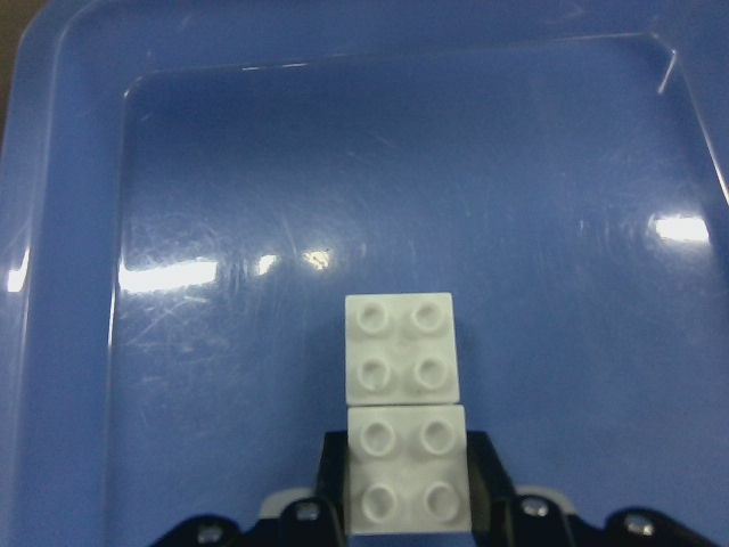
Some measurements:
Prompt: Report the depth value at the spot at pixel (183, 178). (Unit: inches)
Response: 7.7 in.

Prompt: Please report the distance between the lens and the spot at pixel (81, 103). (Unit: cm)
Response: 18.7 cm.

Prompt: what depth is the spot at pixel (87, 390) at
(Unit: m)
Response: 0.165 m.

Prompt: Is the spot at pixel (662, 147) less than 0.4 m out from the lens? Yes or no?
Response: Yes.

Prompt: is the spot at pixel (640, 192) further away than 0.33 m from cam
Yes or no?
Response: No.

